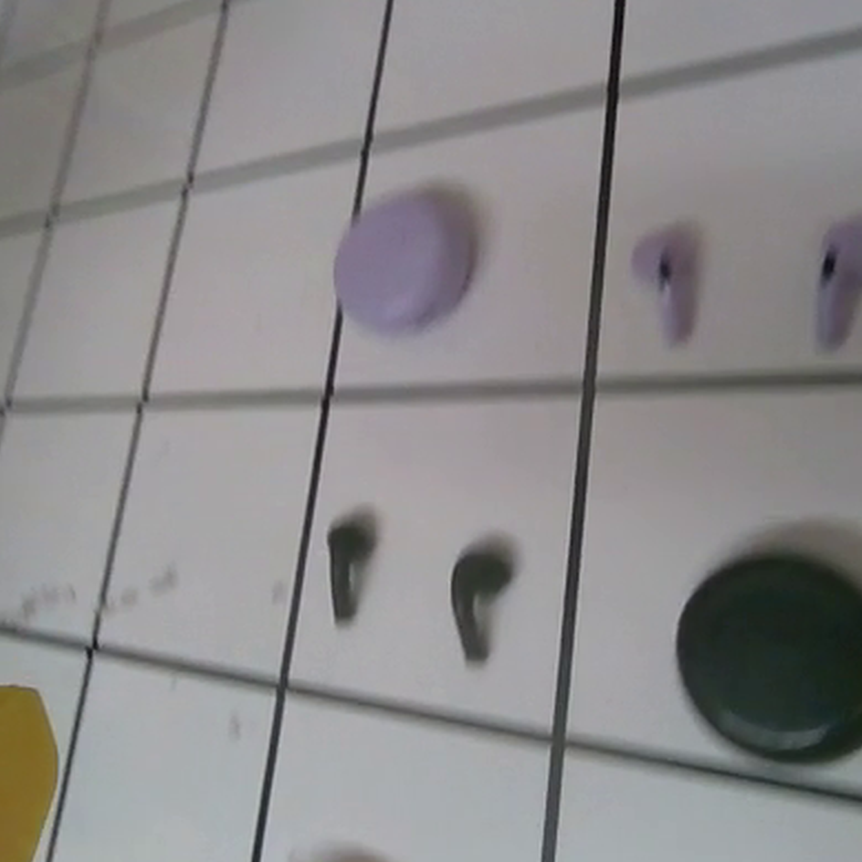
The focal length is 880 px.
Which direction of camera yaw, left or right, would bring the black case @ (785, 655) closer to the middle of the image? right
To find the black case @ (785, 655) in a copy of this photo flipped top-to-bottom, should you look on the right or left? right
